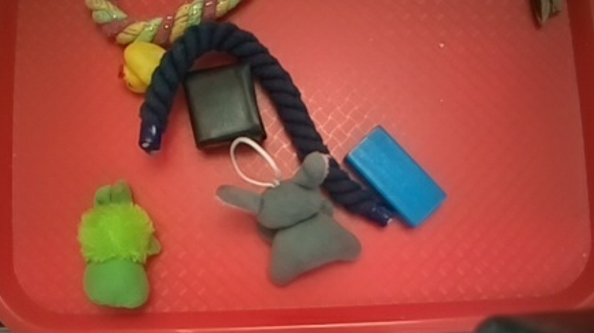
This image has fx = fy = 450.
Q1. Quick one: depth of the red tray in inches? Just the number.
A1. 11.2

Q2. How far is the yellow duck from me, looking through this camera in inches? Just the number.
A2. 10.3

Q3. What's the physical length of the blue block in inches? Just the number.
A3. 2.4

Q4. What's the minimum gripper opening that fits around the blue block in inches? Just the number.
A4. 1.2

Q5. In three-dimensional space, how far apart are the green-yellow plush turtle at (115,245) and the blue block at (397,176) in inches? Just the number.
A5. 6.6

